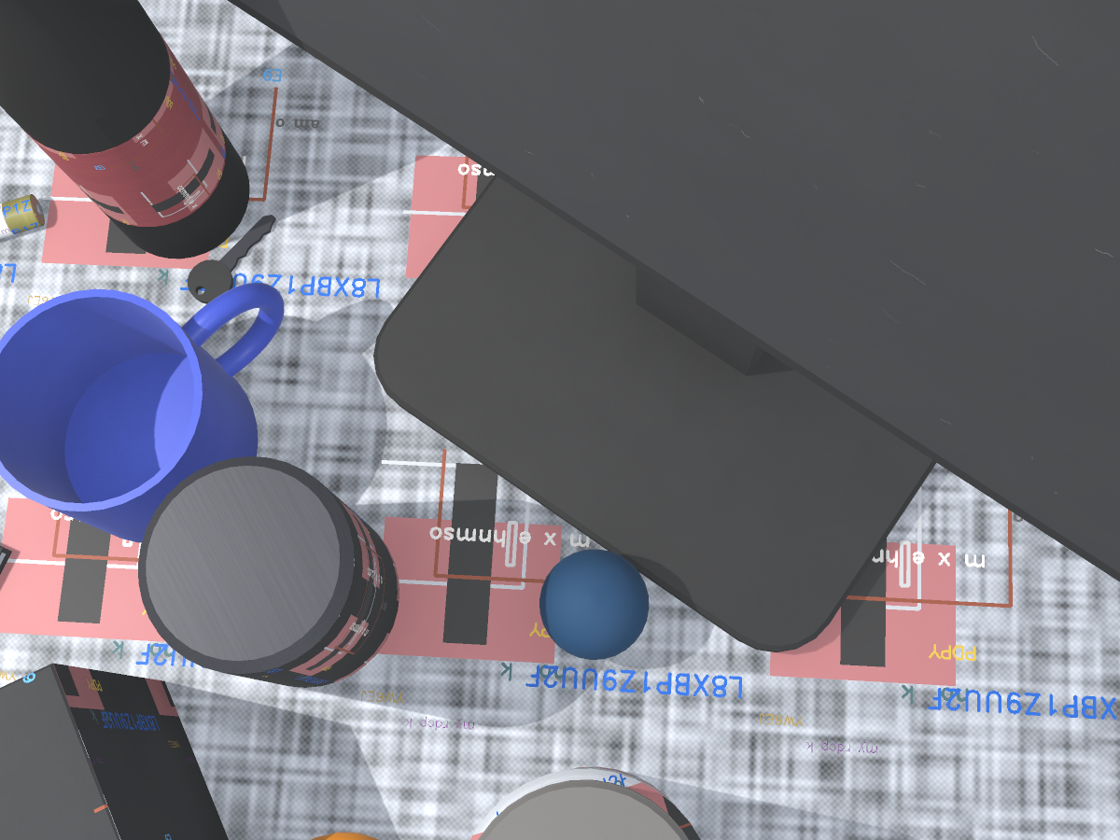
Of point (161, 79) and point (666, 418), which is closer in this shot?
point (161, 79)

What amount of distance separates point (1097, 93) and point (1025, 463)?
21.2 centimetres

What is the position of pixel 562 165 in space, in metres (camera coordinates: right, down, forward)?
(0.001, -0.083, 0.488)

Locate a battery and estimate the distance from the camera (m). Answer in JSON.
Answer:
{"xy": [21, 216], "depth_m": 0.637}

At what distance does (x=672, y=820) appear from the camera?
466 mm

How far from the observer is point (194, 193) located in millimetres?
594

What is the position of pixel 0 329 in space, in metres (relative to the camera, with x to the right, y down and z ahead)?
(-0.240, -0.039, 0.640)

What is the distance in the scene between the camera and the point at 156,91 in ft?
1.728

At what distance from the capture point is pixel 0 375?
556mm

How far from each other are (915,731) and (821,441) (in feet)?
0.392

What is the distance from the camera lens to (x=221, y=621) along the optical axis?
498 millimetres

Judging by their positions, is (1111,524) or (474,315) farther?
(474,315)

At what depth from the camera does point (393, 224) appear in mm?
643

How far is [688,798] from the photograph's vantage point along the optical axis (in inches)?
23.01

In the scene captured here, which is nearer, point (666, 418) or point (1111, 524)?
point (1111, 524)

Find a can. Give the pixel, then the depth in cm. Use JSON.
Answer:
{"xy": [267, 575], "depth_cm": 50.0}

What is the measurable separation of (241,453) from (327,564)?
0.118 meters

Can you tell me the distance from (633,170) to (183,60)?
11.78 inches

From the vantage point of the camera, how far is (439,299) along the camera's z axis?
0.624 metres
